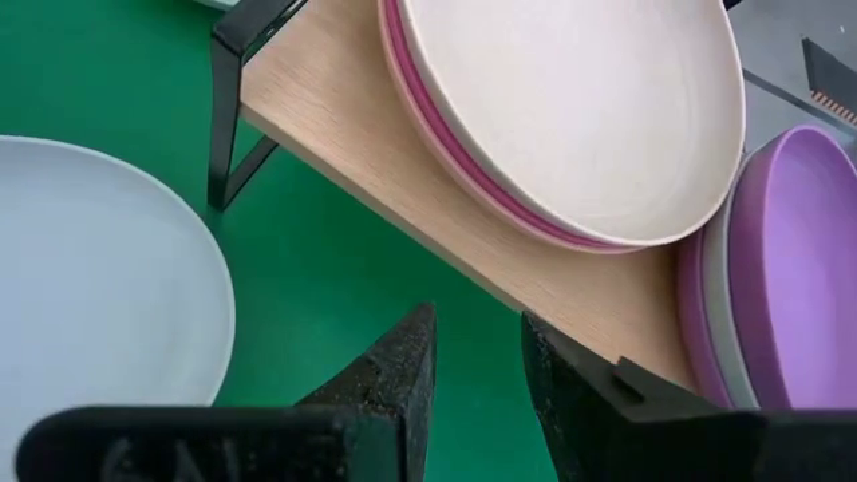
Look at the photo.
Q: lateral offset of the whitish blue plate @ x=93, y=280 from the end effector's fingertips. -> Left: 19.9 cm
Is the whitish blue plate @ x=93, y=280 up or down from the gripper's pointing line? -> Down
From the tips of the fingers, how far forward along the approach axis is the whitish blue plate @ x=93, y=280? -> 12.2 cm
